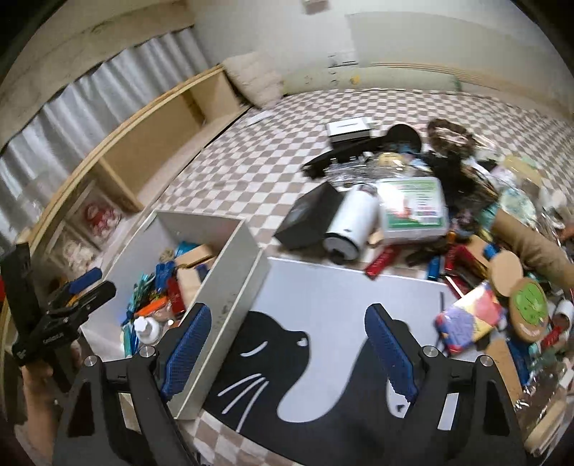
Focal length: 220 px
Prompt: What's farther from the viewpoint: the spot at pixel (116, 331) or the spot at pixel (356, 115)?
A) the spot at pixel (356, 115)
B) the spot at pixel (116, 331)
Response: A

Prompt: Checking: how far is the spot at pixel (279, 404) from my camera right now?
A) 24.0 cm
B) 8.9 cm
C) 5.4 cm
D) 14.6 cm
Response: A

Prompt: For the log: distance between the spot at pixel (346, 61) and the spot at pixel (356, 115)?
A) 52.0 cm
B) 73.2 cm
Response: A

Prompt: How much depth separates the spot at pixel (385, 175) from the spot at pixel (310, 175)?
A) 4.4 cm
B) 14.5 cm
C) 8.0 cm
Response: B

